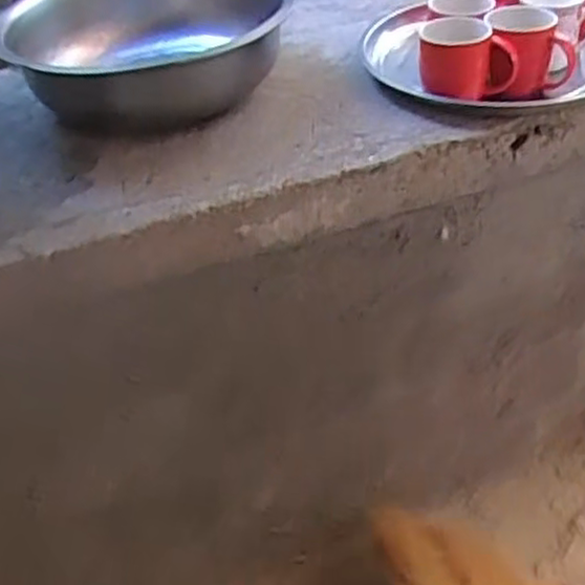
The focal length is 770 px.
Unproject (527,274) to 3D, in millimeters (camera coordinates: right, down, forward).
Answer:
(311, -24, 1016)

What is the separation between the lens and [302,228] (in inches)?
32.31

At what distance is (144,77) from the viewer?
759mm

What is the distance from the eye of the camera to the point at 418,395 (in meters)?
1.092

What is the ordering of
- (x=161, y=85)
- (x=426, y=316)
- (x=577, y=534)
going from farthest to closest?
(x=577, y=534) > (x=426, y=316) > (x=161, y=85)

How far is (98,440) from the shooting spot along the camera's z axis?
3.071 ft

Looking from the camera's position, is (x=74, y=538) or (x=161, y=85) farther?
(x=74, y=538)

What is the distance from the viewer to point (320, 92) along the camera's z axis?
0.939 m

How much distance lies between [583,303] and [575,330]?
4.8 cm

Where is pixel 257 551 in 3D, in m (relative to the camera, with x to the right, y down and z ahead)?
(-0.051, 0.378, 1.152)

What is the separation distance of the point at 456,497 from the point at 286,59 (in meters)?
0.740

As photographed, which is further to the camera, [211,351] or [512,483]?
[512,483]

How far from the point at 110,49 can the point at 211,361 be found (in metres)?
0.443

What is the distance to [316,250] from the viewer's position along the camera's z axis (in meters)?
0.851

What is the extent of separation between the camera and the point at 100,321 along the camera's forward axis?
2.655 feet

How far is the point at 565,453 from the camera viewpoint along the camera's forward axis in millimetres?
1369

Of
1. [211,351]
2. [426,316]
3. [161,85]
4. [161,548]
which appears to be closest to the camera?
[161,85]

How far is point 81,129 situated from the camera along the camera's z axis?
0.844m

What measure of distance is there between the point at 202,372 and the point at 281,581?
406 millimetres

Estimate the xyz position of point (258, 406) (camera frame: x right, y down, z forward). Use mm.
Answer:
(-43, 144, 992)

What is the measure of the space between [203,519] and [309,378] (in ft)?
0.883

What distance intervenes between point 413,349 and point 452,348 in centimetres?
6.4

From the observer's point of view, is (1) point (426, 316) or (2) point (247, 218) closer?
(2) point (247, 218)
